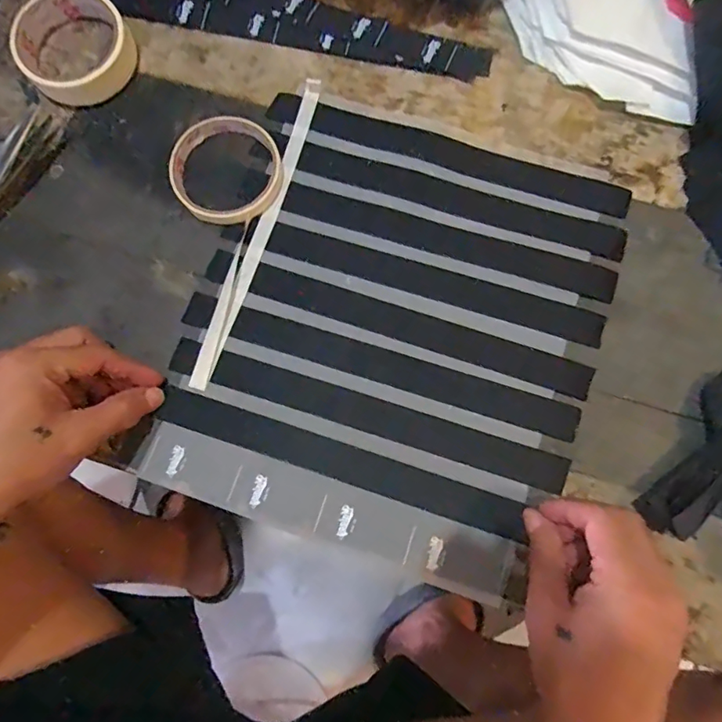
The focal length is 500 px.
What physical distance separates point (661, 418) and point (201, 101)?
0.429 meters

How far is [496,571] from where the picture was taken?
12.80 inches

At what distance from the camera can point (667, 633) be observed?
0.246 meters

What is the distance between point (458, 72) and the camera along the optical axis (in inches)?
16.07

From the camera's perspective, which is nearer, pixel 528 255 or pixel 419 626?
pixel 528 255

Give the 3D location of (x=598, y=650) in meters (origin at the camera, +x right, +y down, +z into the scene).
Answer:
(0.119, 0.145, 0.249)

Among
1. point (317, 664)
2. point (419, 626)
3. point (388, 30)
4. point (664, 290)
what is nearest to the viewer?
point (664, 290)

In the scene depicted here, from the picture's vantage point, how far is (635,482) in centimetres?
33.5

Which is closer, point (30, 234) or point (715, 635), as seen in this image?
point (715, 635)

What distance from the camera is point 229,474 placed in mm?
339

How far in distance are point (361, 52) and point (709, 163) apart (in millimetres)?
287

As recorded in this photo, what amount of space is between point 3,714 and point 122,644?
7.9cm

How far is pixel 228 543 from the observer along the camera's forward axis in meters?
0.675

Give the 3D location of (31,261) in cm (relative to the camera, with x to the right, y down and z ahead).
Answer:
(-25.2, -7.7, 38.0)

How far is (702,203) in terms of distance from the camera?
0.377 m

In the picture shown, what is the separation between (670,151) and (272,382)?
0.353 m

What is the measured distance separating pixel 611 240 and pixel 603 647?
0.273 m

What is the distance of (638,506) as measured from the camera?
33.1 centimetres

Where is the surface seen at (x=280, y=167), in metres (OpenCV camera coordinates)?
(-0.062, -0.150, 0.386)

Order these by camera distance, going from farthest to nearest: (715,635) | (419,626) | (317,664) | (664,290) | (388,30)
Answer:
1. (317,664)
2. (419,626)
3. (388,30)
4. (664,290)
5. (715,635)

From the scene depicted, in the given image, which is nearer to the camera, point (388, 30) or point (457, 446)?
point (457, 446)

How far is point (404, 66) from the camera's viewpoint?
1.355ft

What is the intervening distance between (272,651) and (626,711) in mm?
551
